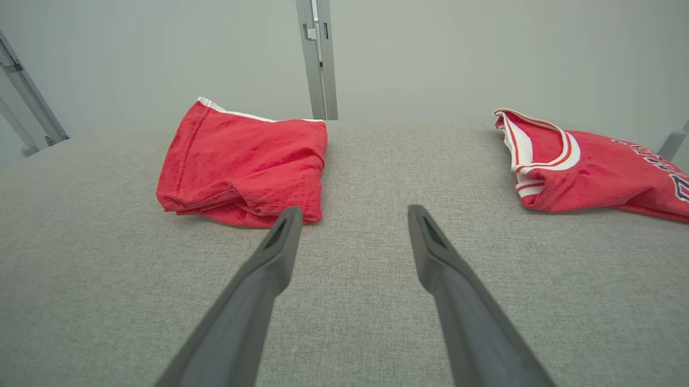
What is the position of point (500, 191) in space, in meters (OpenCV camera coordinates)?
(0.162, -0.001, 0.273)

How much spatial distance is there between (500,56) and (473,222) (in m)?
0.612

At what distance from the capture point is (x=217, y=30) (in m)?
0.695

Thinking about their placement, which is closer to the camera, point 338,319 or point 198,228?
point 338,319

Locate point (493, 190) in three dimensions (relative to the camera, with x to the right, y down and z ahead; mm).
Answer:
(155, -1, 273)

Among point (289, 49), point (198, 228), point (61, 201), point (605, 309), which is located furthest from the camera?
point (289, 49)

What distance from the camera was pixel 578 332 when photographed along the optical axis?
0.543 feet

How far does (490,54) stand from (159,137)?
75.4 cm

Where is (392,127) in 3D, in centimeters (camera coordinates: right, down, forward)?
(7.8, -10.3, 42.1)

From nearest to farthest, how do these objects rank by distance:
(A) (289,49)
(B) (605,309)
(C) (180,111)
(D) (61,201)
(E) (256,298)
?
(E) (256,298) < (B) (605,309) < (D) (61,201) < (A) (289,49) < (C) (180,111)

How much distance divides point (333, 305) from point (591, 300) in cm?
18.3

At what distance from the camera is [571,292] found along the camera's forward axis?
0.186 m

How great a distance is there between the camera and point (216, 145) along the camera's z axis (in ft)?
0.936

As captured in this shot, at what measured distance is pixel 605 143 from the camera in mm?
293

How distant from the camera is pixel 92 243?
252 mm

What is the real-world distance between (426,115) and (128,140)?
695 millimetres

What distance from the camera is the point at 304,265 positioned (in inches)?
8.49

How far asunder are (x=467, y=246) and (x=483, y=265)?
1.9 cm

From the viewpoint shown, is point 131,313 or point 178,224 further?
point 178,224

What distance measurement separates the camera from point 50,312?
20.2cm

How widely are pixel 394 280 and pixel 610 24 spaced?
0.824 meters

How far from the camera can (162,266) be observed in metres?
0.224

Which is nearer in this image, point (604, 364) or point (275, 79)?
point (604, 364)
